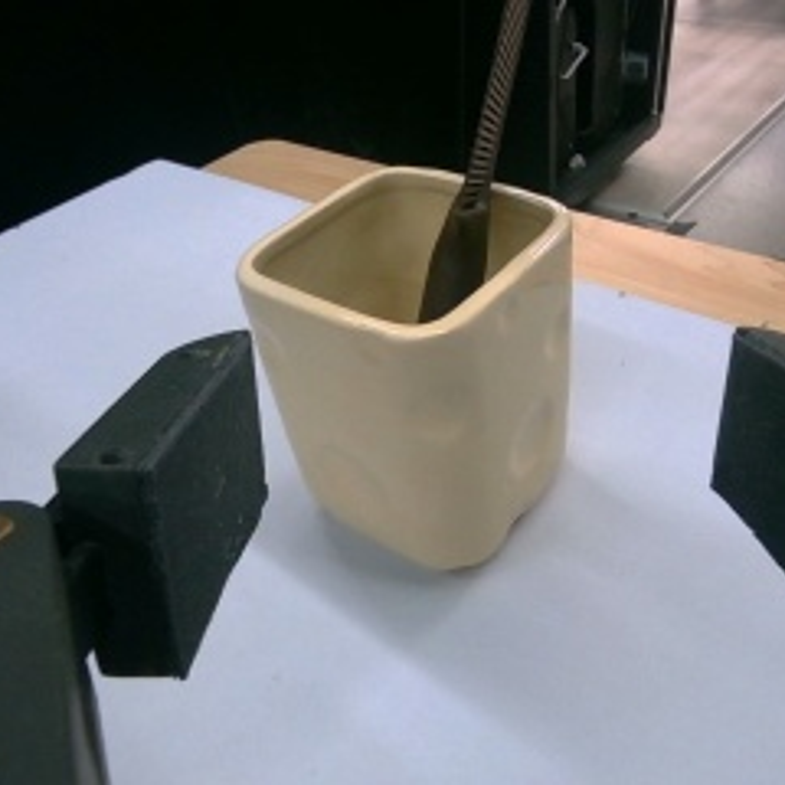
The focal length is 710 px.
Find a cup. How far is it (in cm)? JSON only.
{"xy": [420, 403], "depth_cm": 19.2}
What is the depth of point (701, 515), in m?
0.27
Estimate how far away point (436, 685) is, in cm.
22.5
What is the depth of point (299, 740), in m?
0.22
